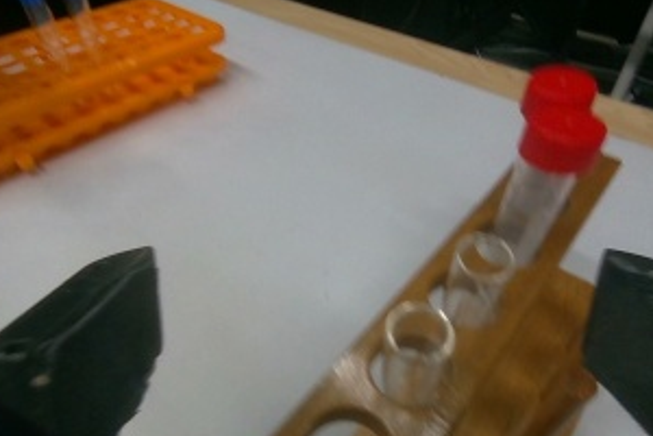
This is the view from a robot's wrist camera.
How far into the scene is the red cap at pixel (567, 134), counting from the camera? A rough figure will do. Use a full sentence. Answer: From the viewpoint of this photo, the red cap at pixel (567, 134) is 125 mm away.
What's the minimum gripper opening that fits around the red cap at pixel (567, 134)? A rough figure will do. Use a full sentence. Answer: The width of the red cap at pixel (567, 134) is 20 mm.
